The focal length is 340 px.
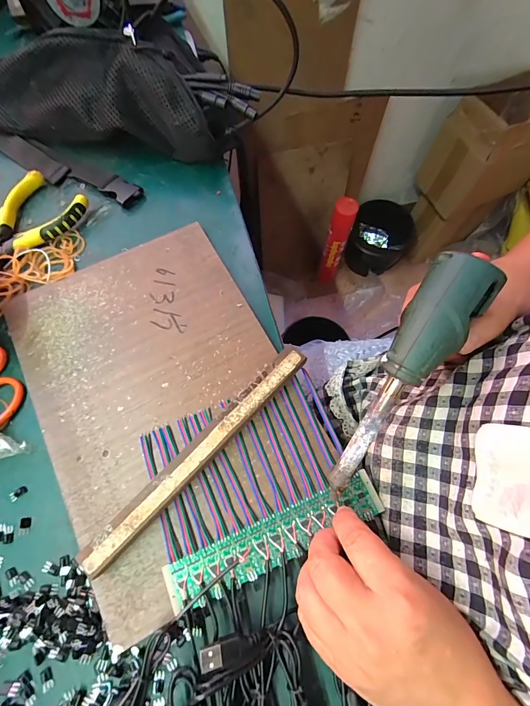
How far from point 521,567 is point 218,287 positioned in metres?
0.29

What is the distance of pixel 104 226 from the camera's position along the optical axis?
1.190 ft

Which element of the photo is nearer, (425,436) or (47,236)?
(425,436)

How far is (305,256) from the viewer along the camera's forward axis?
1137mm

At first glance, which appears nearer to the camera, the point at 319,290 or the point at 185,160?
the point at 185,160

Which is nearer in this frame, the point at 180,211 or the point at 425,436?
the point at 425,436

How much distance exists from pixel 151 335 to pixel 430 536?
27.6 centimetres

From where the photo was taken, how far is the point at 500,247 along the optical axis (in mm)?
1170

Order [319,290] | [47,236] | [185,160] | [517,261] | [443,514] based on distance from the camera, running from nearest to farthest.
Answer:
1. [443,514]
2. [517,261]
3. [47,236]
4. [185,160]
5. [319,290]

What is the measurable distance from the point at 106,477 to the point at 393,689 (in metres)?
0.22

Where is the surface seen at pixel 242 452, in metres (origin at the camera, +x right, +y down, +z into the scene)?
(-0.018, 0.080, 0.270)

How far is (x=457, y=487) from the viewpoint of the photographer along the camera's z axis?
23.2 cm

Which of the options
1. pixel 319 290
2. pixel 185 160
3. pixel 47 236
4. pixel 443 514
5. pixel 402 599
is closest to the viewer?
pixel 402 599

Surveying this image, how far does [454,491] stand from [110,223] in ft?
1.32

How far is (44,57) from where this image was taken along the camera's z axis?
0.33 m

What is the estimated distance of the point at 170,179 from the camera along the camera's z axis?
1.251ft

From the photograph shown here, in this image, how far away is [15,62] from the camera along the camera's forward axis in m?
0.34

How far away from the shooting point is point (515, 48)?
837mm

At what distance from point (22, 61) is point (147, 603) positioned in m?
0.51

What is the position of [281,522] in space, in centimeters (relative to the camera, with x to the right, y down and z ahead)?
(1.3, 12.8, 25.3)

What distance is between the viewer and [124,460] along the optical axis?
268 millimetres

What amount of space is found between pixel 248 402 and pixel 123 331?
0.14m

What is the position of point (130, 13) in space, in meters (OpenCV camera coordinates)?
(-0.172, -0.437, 0.431)
